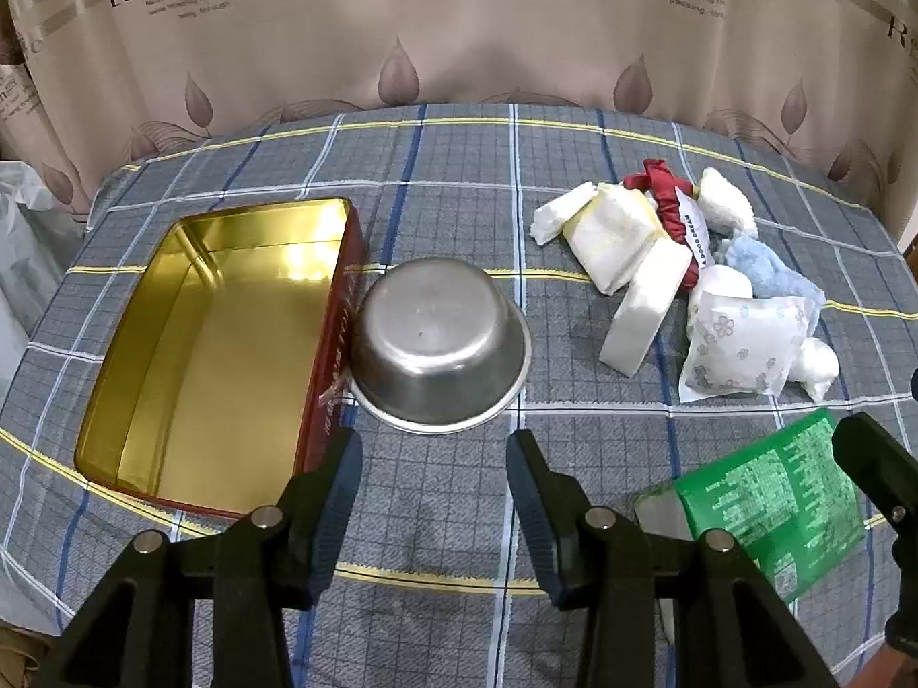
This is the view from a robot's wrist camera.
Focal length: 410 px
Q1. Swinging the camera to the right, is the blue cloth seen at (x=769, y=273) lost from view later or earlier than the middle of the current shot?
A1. later

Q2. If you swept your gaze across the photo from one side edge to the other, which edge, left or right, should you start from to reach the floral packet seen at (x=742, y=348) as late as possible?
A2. left

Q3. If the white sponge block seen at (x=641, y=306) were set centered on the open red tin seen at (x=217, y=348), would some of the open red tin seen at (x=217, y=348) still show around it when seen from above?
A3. yes

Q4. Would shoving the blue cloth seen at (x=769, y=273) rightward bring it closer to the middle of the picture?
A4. no

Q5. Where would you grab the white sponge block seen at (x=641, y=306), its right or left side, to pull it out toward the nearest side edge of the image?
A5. right

